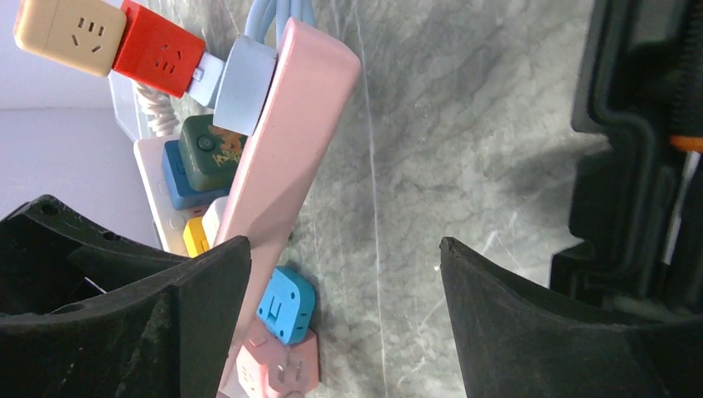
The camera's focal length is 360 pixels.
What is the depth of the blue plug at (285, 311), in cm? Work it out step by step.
Actual size ~ 5.8 cm
Edges: (276, 335), (299, 276)
Size in the image = sqrt((299 - 276)**2 + (335 - 276)**2) = 63 px
Distance = focal length * actual size / size in the image = 360 * 5.8 / 63 = 33.1 cm
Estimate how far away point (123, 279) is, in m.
0.205
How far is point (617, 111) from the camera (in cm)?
10.2
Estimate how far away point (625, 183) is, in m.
0.102
